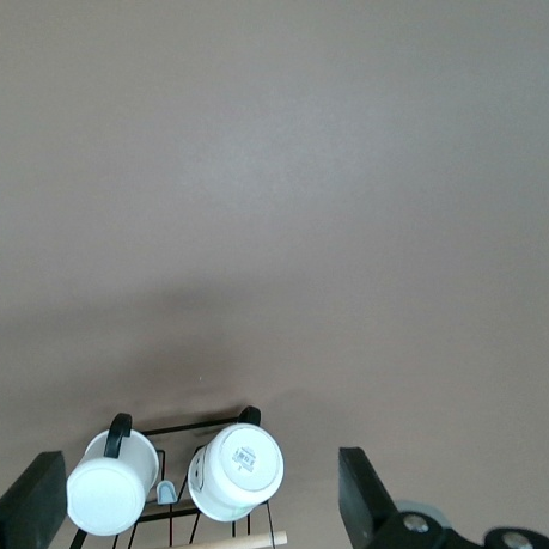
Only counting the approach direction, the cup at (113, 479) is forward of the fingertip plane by 30.3 centimeters.
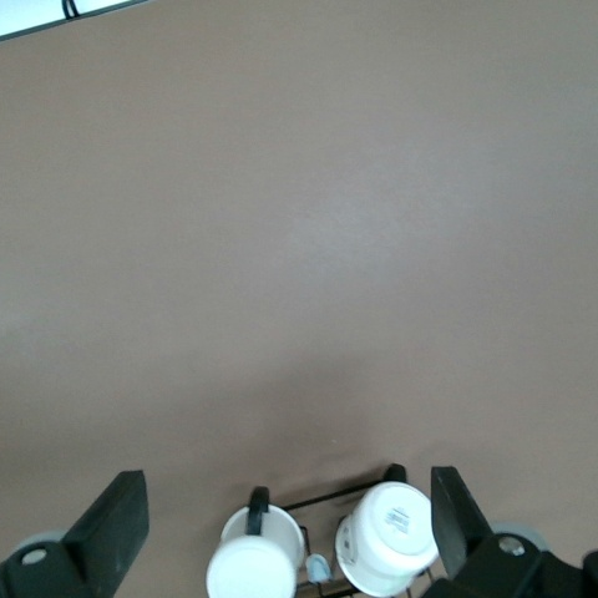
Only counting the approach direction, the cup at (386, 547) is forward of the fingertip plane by 27.4 centimeters.
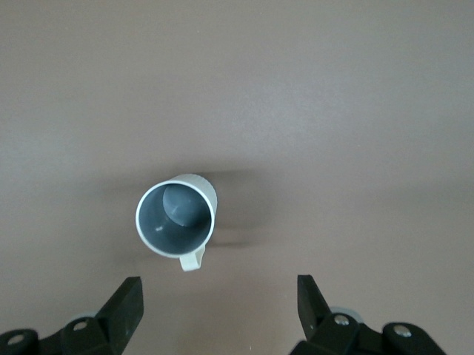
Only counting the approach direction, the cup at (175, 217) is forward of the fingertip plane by 23.4 centimeters.
